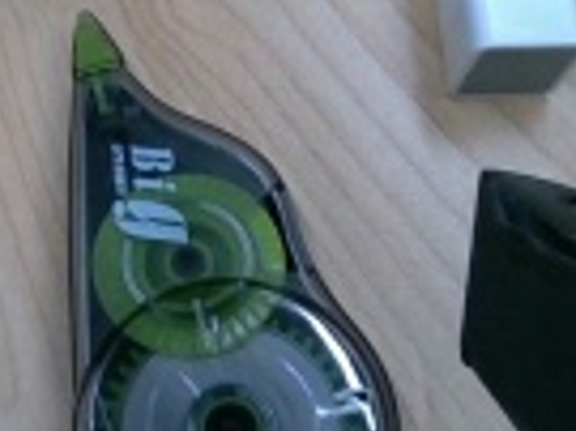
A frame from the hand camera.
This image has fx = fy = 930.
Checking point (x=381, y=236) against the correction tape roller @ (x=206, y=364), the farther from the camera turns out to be point (x=381, y=236).
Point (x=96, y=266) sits 147 mm from the camera.
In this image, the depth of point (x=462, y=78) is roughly 173 mm.
